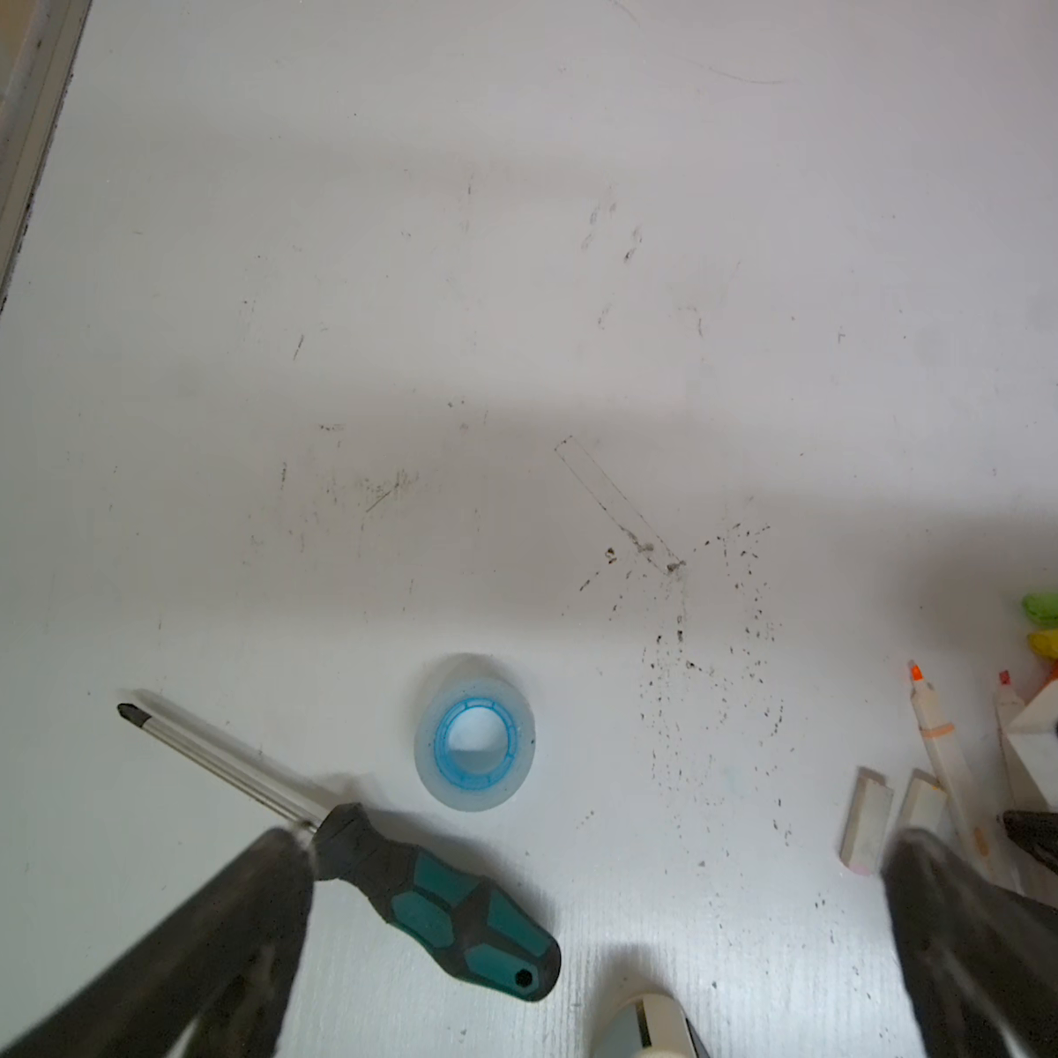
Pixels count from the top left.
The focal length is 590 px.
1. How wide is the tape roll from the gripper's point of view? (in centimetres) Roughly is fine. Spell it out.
Five centimetres.
